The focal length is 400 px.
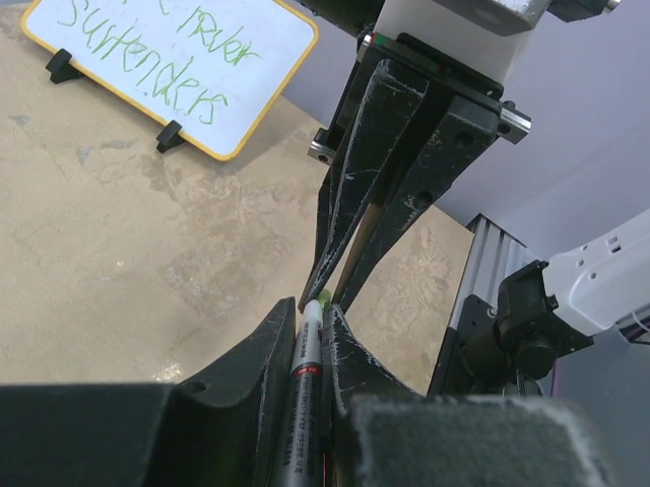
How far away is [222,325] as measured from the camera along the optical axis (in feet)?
1.228

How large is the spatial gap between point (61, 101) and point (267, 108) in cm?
23.6

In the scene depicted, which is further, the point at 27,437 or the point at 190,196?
the point at 190,196

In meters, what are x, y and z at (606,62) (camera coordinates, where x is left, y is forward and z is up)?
(-0.345, 0.490, 0.231)

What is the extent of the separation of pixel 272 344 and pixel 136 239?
0.340 metres

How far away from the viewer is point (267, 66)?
1.590 feet

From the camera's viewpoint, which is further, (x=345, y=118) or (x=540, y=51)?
(x=540, y=51)

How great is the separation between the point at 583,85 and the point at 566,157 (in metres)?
0.101

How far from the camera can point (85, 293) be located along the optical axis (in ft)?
1.108

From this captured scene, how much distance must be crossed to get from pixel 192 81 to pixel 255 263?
0.780ft

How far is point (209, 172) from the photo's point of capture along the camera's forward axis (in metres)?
0.483

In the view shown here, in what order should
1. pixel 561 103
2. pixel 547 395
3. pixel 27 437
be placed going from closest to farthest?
1. pixel 27 437
2. pixel 547 395
3. pixel 561 103

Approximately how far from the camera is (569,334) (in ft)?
1.161

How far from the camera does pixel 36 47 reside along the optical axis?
0.486 metres

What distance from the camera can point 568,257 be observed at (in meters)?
0.359

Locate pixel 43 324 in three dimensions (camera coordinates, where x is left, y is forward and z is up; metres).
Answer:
(0.229, 0.310, -0.062)

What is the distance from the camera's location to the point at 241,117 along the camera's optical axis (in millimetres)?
477

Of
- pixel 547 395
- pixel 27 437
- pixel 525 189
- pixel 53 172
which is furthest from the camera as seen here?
pixel 525 189

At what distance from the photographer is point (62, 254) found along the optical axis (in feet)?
1.145

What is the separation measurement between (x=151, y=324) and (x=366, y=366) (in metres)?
0.308

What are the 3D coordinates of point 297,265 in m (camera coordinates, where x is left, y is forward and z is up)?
(0.040, 0.455, -0.021)

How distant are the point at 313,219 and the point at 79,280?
0.267 m

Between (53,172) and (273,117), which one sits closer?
(53,172)
